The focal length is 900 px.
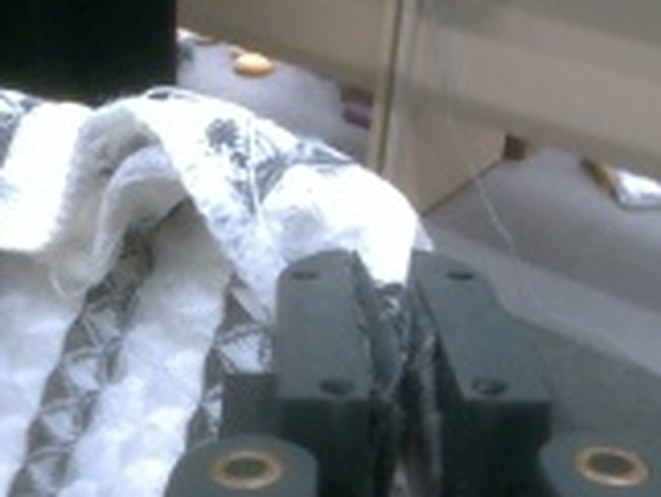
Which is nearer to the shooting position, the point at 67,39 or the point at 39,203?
the point at 39,203

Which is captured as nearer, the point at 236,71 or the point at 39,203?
the point at 39,203

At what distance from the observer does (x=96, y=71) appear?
59.41 inches

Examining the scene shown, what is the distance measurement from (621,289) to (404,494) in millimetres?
1845

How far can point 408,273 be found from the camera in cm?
11.0

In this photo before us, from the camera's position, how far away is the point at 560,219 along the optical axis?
2064mm

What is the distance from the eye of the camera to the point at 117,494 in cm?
16.0

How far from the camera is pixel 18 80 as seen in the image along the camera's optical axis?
4.957 ft

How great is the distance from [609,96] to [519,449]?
5.082 feet

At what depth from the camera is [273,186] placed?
0.379 feet

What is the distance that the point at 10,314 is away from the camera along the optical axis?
16.5 centimetres

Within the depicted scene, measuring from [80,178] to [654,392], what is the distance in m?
1.572

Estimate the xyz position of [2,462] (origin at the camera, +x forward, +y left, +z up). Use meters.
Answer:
(0.168, 0.063, -0.041)

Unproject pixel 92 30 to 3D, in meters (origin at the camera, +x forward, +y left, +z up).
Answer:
(1.470, 0.397, 0.361)

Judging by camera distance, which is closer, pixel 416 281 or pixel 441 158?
pixel 416 281

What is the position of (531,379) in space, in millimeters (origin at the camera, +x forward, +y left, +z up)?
(81, -18, -12)

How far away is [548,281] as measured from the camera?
6.032 ft

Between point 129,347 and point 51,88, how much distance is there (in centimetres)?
148.4

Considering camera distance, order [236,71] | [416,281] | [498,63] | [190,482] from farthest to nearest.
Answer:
[236,71] → [498,63] → [416,281] → [190,482]

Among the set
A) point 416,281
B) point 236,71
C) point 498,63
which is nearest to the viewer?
point 416,281

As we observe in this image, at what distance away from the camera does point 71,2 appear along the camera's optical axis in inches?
57.20

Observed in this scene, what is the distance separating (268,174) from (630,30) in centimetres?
147.3

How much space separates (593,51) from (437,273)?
1508 mm
